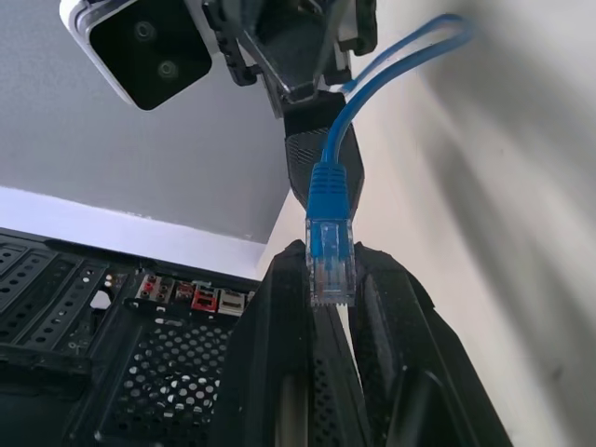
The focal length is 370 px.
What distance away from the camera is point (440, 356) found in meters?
0.061

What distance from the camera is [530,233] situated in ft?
0.494

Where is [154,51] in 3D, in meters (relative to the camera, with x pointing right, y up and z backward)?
(-0.057, 0.070, -0.145)

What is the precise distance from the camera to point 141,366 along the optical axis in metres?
0.240

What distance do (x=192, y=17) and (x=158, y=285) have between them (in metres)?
0.226

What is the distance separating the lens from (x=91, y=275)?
29.9 cm

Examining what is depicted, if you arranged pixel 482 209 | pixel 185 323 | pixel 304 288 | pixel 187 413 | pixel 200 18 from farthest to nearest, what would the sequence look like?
pixel 185 323, pixel 187 413, pixel 482 209, pixel 200 18, pixel 304 288

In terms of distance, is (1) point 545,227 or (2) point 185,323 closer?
(1) point 545,227

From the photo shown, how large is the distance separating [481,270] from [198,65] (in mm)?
158

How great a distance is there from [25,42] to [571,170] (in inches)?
32.13

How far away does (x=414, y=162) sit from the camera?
25.8 cm

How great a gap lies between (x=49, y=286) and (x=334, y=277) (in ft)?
0.908

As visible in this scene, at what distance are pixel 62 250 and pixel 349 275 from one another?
314mm

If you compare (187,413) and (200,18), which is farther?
(187,413)

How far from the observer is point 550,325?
0.438ft

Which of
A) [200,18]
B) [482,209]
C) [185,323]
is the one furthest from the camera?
[185,323]

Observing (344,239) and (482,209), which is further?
(482,209)

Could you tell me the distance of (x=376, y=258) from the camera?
0.280 feet

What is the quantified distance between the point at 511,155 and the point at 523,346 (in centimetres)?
8.7

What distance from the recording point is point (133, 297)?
0.956ft

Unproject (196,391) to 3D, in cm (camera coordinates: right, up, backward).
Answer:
(-6.6, -10.6, -23.7)

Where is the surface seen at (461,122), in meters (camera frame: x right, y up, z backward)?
(0.096, 0.062, -0.215)

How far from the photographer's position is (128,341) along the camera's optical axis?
25.4cm
